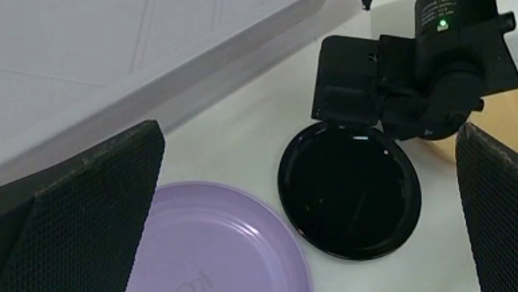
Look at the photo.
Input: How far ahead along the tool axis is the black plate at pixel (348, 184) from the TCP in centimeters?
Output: Still 16.9 cm.
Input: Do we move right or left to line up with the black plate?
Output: The black plate? right.
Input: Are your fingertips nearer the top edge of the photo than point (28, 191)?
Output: Yes.
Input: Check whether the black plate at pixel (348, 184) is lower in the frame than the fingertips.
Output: Yes.
